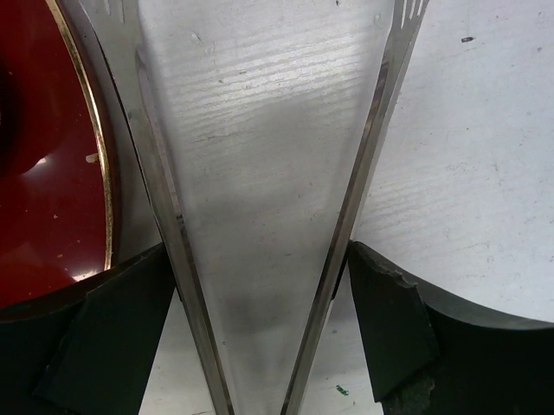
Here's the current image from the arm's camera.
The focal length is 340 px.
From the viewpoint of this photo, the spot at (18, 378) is 62 millimeters away.
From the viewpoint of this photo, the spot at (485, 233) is 148 millimeters away.
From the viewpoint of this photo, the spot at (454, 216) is 146 millimeters away.
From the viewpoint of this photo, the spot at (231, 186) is 143 millimeters away.
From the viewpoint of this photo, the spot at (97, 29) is 127 millimeters away.
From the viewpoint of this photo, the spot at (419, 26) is 126 millimeters away.
